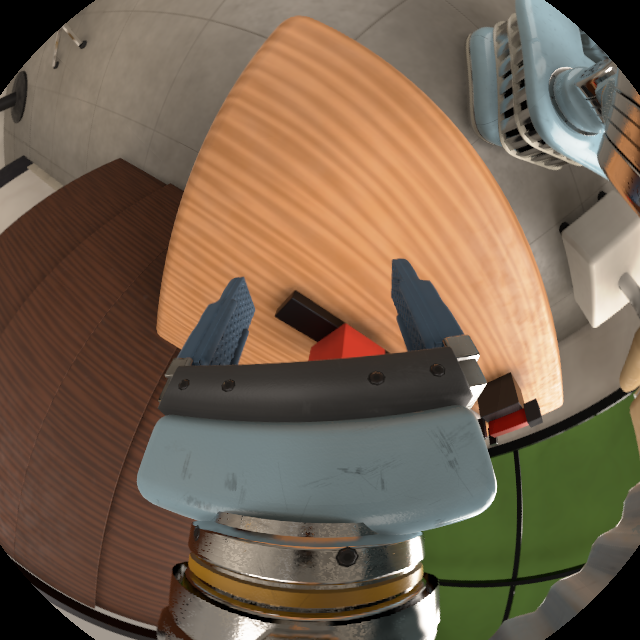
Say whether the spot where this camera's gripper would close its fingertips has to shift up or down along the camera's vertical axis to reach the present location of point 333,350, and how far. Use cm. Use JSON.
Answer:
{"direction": "down", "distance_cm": 6.6}

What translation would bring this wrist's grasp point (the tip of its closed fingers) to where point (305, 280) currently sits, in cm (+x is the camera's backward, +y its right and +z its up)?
(-17.6, -2.0, 3.3)

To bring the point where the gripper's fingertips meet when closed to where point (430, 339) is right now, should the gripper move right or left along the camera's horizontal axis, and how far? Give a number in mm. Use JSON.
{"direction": "right", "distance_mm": 43}

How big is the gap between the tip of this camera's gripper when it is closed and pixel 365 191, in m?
0.14

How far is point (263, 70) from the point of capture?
132 mm

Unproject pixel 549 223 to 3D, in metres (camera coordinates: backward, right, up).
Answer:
(-0.701, 1.143, 0.481)

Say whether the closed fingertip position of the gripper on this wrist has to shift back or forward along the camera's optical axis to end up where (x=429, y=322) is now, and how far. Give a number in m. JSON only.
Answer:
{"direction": "back", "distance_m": 0.063}

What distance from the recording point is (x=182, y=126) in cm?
68.1

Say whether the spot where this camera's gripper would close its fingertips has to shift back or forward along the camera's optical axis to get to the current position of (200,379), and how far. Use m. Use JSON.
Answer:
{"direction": "back", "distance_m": 0.083}

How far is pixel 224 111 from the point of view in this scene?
0.551 ft

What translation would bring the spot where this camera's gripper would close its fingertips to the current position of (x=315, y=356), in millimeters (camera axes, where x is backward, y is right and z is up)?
(-219, -6, -81)

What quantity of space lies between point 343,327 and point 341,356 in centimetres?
5.3

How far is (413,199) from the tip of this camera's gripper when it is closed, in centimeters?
16.3

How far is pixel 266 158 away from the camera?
0.21 metres

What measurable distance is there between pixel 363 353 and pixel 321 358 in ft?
0.21

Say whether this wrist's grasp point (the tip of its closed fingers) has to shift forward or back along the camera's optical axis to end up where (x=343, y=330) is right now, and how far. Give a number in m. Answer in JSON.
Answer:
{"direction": "forward", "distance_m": 0.188}

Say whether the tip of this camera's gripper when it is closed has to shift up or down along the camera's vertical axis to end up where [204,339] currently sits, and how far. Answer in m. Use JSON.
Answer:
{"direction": "down", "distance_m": 0.032}

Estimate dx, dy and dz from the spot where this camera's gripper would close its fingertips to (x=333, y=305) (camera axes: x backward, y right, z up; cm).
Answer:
(-20.3, 2.1, -0.1)

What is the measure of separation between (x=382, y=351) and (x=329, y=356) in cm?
9.6

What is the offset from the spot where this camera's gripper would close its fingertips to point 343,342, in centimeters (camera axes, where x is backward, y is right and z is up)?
(-17.2, 3.3, -5.4)
